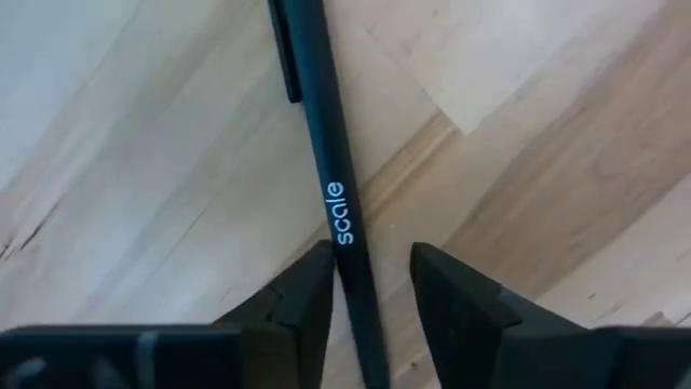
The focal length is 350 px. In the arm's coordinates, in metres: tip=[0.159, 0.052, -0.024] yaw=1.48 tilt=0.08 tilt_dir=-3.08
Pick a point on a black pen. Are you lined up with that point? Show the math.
Black pen: at (328, 172)
Spot straight below the gripper: (380, 258)
Gap right in the picture ≈ -0.015 m
Gap up in the picture ≈ 0.030 m
Picture right, in the arm's axes = (cos(yaw), sin(yaw)) = (cos(1.48), sin(1.48)) = (0.091, 0.996)
Picture up, in the arm's axes = (-sin(yaw), cos(yaw)) = (-0.996, 0.091)
Move = gap right × picture right + gap up × picture up = -0.015 × (0.091, 0.996) + 0.030 × (-0.996, 0.091) = (-0.031, -0.012) m
Goal = tip + move = (0.159, 0.052) + (-0.031, -0.012) = (0.128, 0.040) m
Distance to move = √((-0.031)² + (-0.012)²) = 0.033 m
Lined up (within 0.02 m)? 0.033 ≥ 0.02, so no
